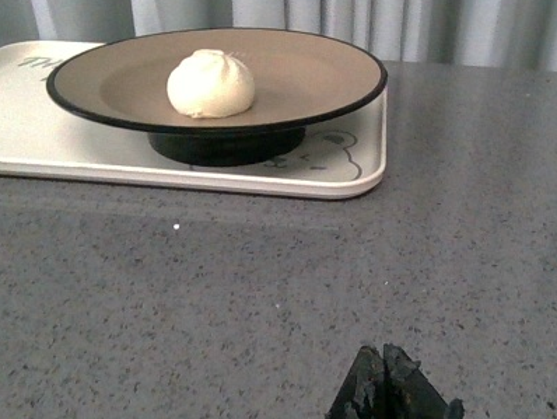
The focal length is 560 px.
the spot at (21, 402)/the spot at (172, 283) farther from lens	spot at (172, 283)
the spot at (340, 84) distance to camera (centimetres)	40.8
viewer distance to the spot at (314, 20) (centimetres)	58.8
camera-to-spot at (361, 409) distance (centimetres)	7.7
the spot at (109, 79) depth estimate (centimetres)	41.1
the spot at (519, 153) depth (from camera) (centimetres)	39.9
d(the spot at (21, 402), the spot at (109, 79)) (centimetres)	26.2
the spot at (340, 84) distance from the spot at (314, 20) (centimetres)	20.9
